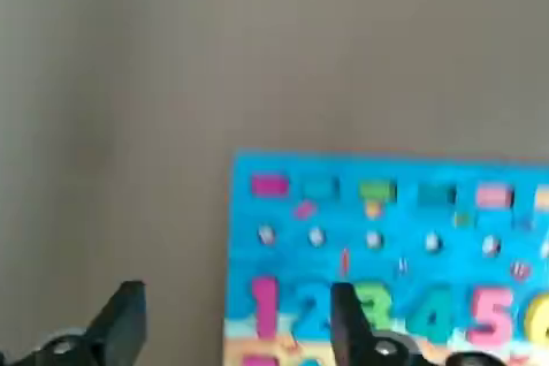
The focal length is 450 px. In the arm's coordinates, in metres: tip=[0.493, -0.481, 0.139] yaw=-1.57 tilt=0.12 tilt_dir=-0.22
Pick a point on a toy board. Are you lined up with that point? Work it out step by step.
Toy board: at (495, 257)
Where the gripper would land: (248, 230)
Error right in the picture ~ 0.159 m
Error up in the picture ~ -0.017 m
Picture right, in the arm's axes = (cos(yaw), sin(yaw)) = (cos(-1.57), sin(-1.57)) = (0.001, -1.000)
Picture up, in the arm's axes = (-sin(yaw), cos(yaw)) = (1.000, 0.001)
Move = error right * picture right + error up * picture up = 0.159 * (0.001, -1.000) + (-0.017) * (1.000, 0.001) = (-0.017, -0.159) m
New position = tip + move = (0.493, -0.481) + (-0.017, -0.159) = (0.476, -0.640) m
Distance to move = sqrt((-0.017)**2 + (-0.159)**2) = 0.160 m
Lined up (within 0.02 m)? 0.160 >= 0.02, so no
